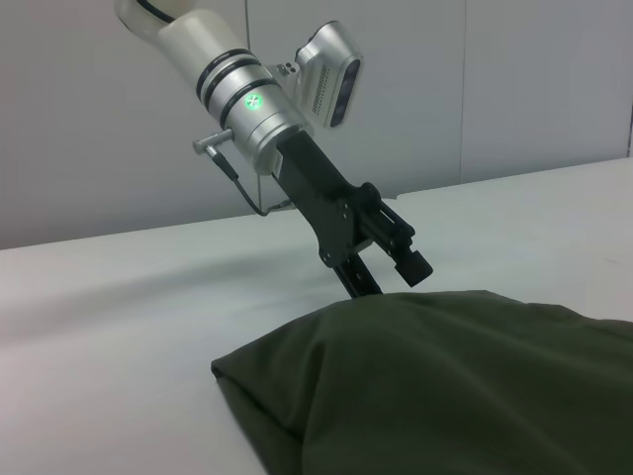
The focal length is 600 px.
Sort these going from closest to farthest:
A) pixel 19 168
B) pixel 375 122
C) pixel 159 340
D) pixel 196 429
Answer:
1. pixel 196 429
2. pixel 159 340
3. pixel 19 168
4. pixel 375 122

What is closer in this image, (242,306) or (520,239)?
(242,306)

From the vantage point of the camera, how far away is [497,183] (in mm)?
1043

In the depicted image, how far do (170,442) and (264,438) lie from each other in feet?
0.18

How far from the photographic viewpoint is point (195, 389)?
409mm

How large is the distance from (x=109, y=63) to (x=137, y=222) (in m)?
0.22

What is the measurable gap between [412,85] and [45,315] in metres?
0.70

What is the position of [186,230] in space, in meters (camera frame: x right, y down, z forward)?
(-0.186, -0.012, 0.821)

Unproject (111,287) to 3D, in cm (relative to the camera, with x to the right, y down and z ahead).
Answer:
(-21.4, 5.0, 61.1)

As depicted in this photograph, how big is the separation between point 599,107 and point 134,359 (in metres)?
1.05

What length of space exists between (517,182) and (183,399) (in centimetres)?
80.5

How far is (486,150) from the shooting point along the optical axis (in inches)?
43.79

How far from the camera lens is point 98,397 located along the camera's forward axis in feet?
1.33

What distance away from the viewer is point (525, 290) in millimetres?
550

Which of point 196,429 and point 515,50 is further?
point 515,50

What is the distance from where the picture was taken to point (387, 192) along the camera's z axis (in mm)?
1049

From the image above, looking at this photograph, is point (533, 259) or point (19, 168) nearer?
point (533, 259)

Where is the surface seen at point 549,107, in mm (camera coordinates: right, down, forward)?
(427, -247, 1138)

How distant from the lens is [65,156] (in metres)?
0.82

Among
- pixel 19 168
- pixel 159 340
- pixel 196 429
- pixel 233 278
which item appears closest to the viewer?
pixel 196 429

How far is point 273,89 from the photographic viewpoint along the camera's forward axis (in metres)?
0.53

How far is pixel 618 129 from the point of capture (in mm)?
1207

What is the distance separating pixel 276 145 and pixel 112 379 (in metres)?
0.23
